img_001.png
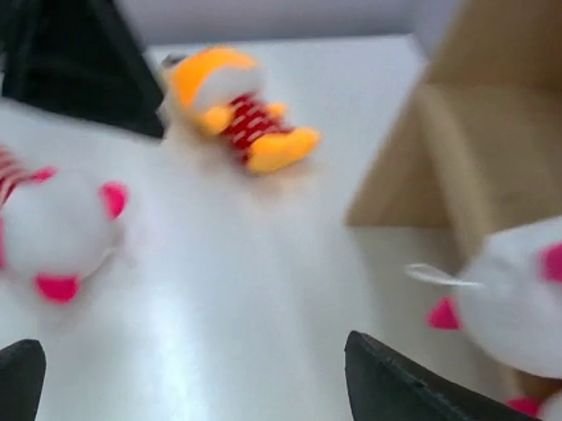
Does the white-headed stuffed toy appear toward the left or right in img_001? Left
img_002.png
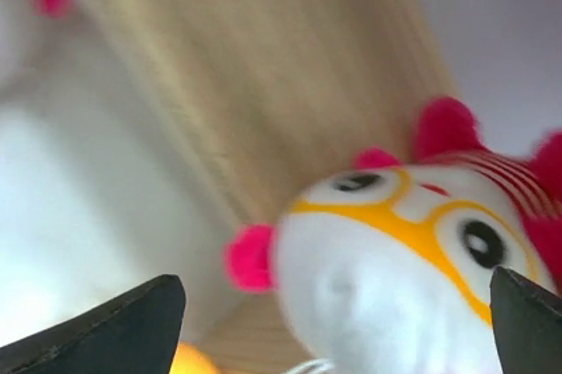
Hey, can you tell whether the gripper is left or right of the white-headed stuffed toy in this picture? Left
